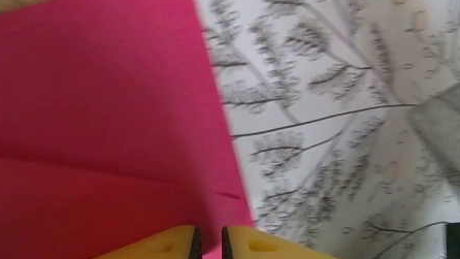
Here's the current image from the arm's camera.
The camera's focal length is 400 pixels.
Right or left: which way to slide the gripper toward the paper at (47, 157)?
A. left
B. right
A
